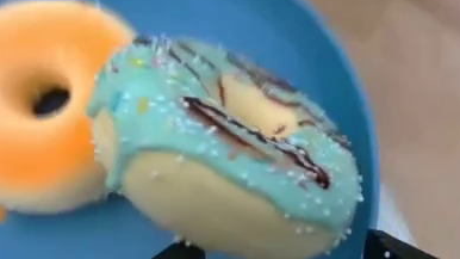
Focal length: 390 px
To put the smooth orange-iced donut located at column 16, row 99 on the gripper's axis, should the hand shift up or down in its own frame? Up.
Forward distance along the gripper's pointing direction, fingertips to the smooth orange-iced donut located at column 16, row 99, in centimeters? 3.0 cm.
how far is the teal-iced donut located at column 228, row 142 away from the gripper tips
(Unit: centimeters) 4.4 cm.
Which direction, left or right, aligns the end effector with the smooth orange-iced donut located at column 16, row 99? Left.
